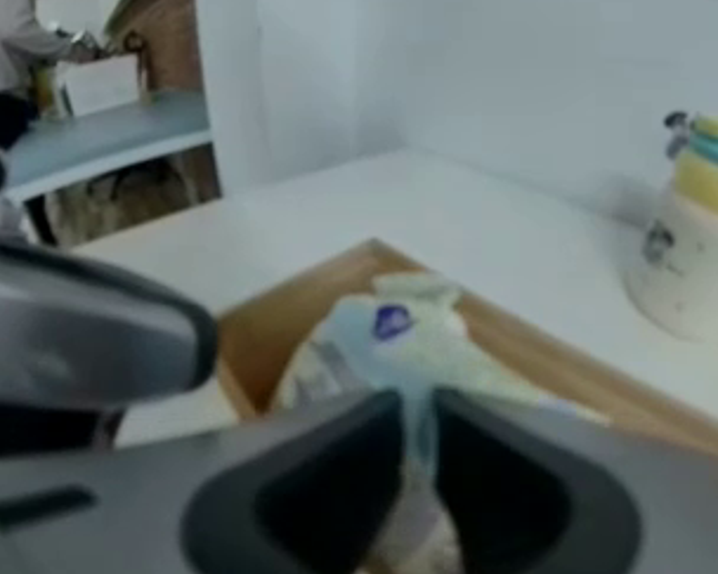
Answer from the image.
Point (506, 178) has a depth from the camera of 48.0 centimetres.
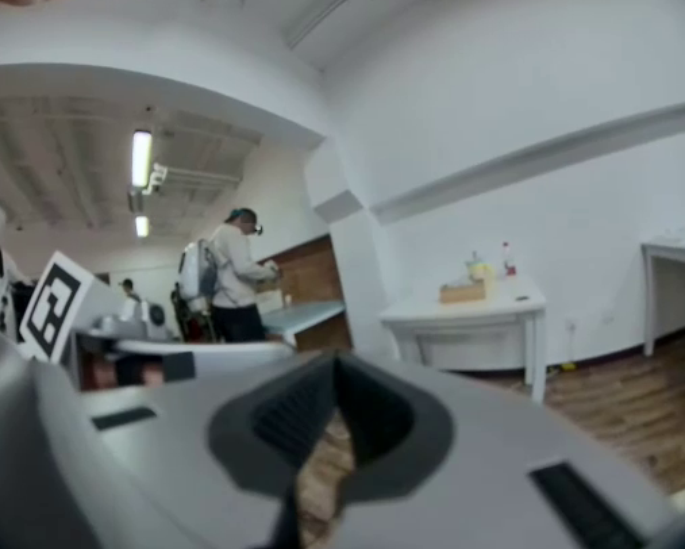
Point (158, 146) has a depth from the camera of 190.6 centimetres.
